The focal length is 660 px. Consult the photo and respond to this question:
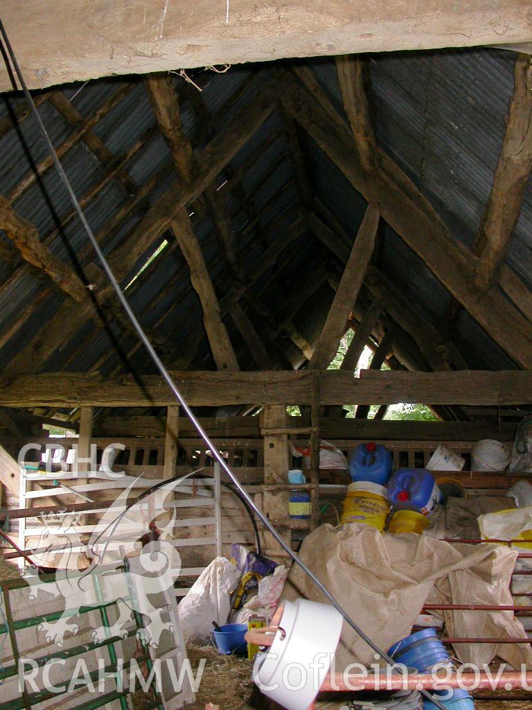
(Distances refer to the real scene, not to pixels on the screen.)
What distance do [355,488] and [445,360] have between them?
276 centimetres

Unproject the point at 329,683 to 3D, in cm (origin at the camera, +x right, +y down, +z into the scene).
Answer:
(19, 98, 196)

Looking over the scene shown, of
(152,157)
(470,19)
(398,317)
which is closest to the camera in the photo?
(470,19)

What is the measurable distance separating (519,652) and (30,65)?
155 inches

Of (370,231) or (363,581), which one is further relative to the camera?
(370,231)

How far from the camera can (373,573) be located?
3.68m

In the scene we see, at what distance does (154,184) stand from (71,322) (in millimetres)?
1510

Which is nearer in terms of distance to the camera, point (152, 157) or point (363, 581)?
point (363, 581)

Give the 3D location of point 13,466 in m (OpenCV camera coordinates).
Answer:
(-2.90, 1.28, 7.56)

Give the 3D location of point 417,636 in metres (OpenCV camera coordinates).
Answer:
(0.80, 1.49, 3.50)

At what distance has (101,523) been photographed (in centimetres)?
716

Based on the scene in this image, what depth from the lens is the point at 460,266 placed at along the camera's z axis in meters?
5.71

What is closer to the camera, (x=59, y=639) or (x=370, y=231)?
(x=59, y=639)

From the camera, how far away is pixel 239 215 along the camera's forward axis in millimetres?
8195

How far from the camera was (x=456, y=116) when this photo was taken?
471cm

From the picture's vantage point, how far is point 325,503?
6.84 m

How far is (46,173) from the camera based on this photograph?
4.97m

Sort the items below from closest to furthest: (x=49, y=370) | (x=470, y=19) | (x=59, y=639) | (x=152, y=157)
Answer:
(x=470, y=19) → (x=59, y=639) → (x=152, y=157) → (x=49, y=370)

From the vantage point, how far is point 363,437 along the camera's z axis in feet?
26.5

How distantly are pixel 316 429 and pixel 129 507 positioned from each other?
6.39ft

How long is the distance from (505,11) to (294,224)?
7.33 metres

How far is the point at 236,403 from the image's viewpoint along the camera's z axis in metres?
6.50

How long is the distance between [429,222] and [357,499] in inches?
102
